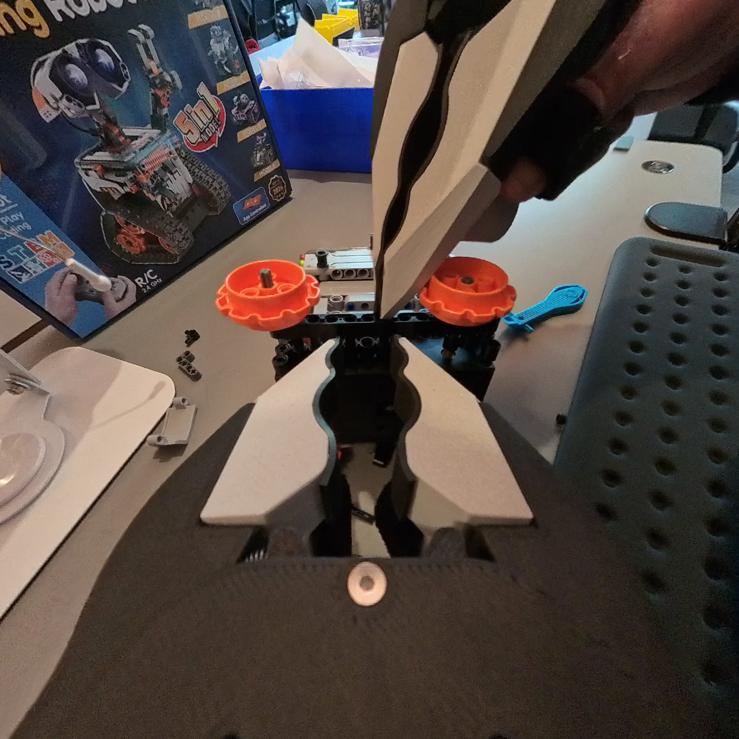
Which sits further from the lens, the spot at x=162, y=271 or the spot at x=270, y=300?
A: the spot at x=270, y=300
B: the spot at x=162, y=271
B: the spot at x=162, y=271
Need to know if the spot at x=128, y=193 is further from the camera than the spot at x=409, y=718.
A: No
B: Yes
B: Yes
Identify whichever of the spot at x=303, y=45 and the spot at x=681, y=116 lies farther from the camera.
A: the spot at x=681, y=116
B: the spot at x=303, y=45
A: the spot at x=681, y=116
